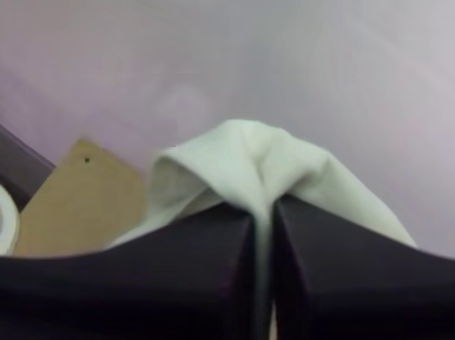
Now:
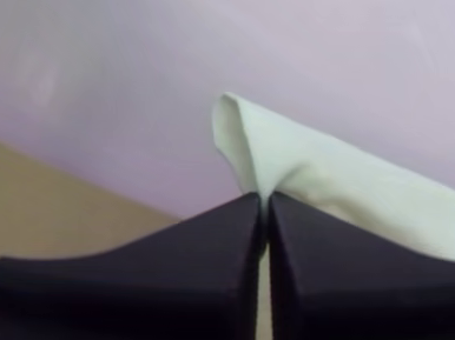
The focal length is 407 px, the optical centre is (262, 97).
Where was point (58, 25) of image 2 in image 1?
[242, 67]
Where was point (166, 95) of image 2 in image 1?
[348, 151]
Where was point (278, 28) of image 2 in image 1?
out of view
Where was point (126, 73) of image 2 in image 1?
[310, 124]
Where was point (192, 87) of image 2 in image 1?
[378, 145]
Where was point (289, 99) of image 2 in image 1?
out of view
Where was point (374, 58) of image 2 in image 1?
out of view
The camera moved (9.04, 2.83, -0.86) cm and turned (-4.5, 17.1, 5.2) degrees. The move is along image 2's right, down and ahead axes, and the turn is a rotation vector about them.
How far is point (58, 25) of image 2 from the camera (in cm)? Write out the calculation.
Match in image 1: (242, 67)
Lens distortion: too large to triangulate
Depth by eye ≈ 47.5 cm
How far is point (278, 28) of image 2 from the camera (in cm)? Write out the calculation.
Match in image 1: out of view, so can't triangulate
Depth by eye ≈ 48.4 cm
